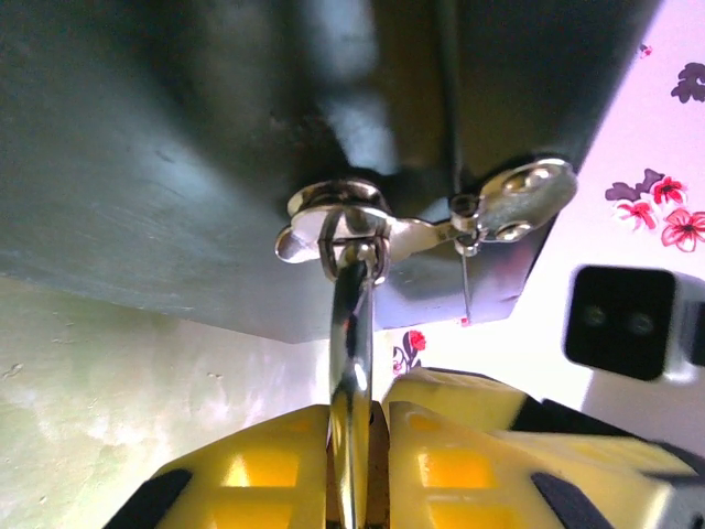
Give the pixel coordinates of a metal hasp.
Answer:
(424, 226)

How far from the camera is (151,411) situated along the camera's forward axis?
5.54 inches

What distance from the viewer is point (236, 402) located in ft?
0.63

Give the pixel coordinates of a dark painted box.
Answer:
(165, 165)

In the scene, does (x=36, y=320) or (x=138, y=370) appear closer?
(x=36, y=320)

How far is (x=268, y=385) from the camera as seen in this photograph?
22.1cm

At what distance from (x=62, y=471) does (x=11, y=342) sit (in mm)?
37

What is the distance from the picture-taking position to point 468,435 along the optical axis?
0.07 meters

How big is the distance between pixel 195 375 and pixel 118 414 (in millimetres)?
37

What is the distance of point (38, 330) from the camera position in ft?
0.34

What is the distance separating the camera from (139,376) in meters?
0.14

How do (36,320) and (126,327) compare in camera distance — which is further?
(126,327)

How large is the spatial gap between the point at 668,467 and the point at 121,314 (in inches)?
6.07

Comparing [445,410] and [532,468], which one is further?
[445,410]

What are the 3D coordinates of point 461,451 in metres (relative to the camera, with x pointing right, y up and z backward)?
(0.018, -0.030, -0.070)

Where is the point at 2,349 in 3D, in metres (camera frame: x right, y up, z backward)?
(-0.078, -0.019, -0.096)

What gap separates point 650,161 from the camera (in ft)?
1.90

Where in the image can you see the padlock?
(353, 331)

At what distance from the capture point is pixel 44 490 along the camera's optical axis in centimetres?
10.6

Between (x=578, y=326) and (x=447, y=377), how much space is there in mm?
66
